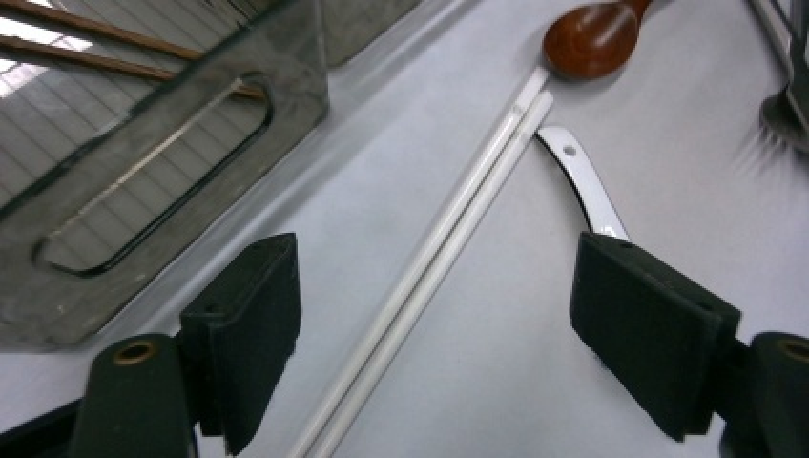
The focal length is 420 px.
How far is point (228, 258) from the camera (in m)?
0.173
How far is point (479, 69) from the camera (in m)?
0.217
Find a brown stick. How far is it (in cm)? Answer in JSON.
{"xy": [111, 33], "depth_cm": 19.3}
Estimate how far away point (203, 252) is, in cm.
17.2
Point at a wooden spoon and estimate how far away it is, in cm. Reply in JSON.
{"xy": [590, 37], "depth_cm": 20.8}
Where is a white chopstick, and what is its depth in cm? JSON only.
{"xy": [363, 369], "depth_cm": 16.6}
